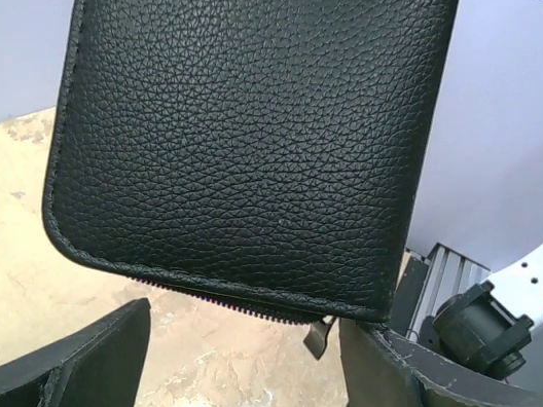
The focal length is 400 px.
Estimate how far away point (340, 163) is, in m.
0.101
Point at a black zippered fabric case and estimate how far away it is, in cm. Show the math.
Position in the image: (240, 144)
Opposite edges: (58, 107), (420, 167)
Size in the image = √((420 - 58)² + (167 - 107)²) = 367 px
True size ≈ 9.6 cm
Depth = focal length · true size / size in the image = 400 · 9.6 / 367 = 10.5 cm
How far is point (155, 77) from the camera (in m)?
0.101
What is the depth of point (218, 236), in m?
0.102
